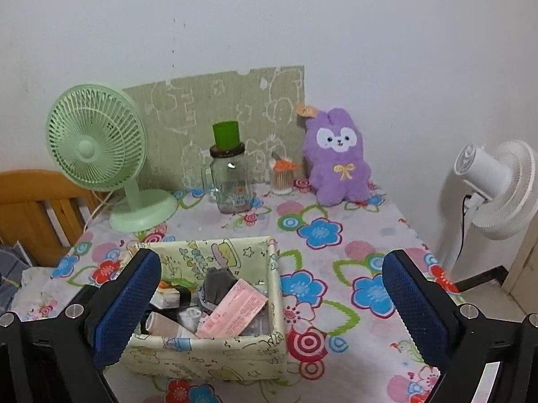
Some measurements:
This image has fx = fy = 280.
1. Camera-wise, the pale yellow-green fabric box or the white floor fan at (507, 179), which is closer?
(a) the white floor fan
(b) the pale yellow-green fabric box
(b)
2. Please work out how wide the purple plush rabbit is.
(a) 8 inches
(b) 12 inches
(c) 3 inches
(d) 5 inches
(d)
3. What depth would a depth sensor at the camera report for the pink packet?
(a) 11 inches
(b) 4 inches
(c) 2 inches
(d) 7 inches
(a)
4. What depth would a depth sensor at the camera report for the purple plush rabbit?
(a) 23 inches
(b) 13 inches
(a)
